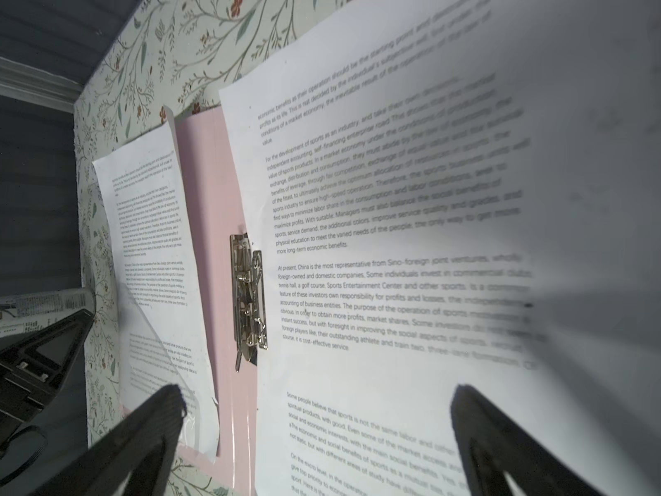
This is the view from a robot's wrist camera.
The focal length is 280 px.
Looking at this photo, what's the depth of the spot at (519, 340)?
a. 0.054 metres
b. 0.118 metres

b

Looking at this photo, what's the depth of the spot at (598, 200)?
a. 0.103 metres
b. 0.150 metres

a

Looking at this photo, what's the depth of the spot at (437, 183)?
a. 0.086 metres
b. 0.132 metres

b

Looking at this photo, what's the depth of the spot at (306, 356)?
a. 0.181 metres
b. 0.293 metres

a

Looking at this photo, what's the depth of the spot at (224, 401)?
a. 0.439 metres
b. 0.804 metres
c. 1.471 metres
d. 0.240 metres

d

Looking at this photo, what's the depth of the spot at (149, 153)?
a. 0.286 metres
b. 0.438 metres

a

